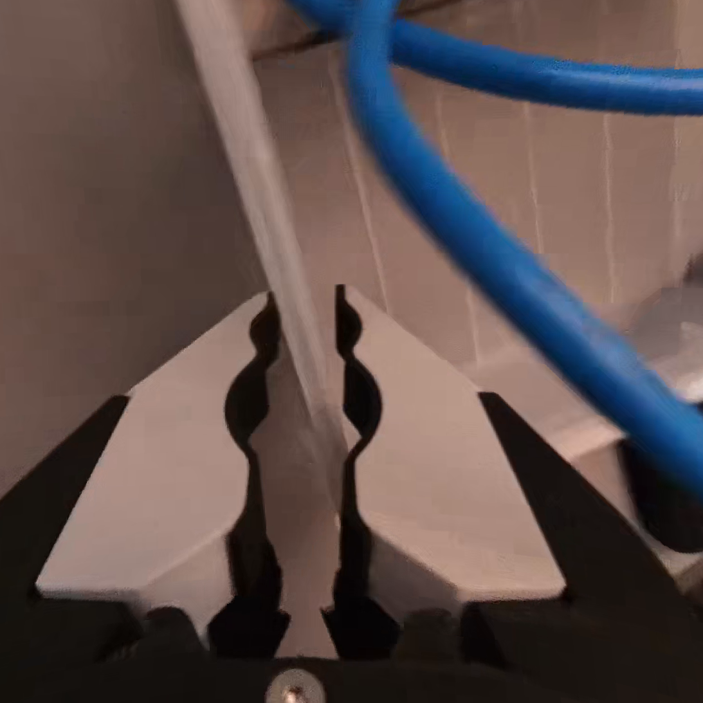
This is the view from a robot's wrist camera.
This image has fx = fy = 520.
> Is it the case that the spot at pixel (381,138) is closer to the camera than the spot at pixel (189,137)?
Yes
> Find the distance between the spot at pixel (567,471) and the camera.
About 8.3 cm
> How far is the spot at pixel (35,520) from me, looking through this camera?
About 6.9 cm
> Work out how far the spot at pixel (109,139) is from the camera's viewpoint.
About 14.7 cm
